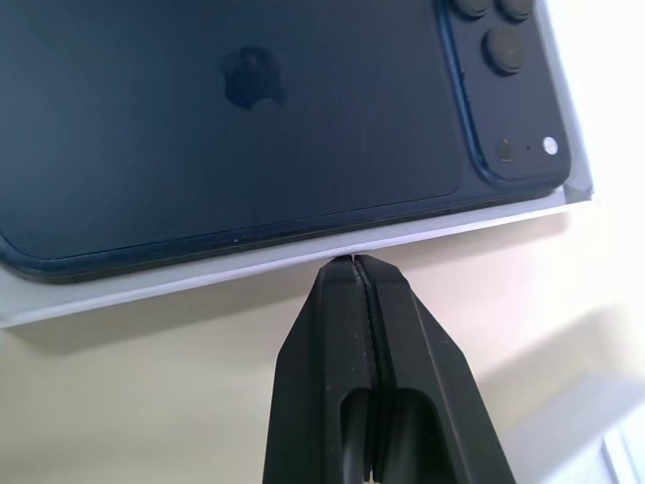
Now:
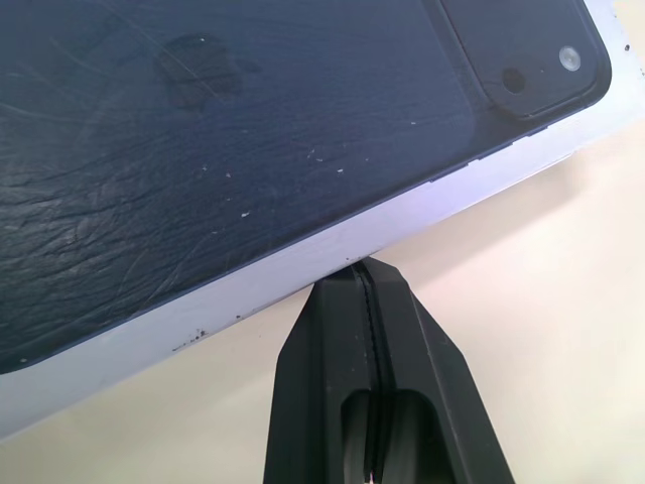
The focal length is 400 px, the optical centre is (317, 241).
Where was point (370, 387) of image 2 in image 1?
on the gripper
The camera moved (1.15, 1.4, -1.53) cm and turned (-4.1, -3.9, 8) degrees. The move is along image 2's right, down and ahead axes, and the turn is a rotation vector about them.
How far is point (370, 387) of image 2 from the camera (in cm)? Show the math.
Same point in image 1: it moves with the camera, so can't triangulate
Depth ≈ 5.9 cm
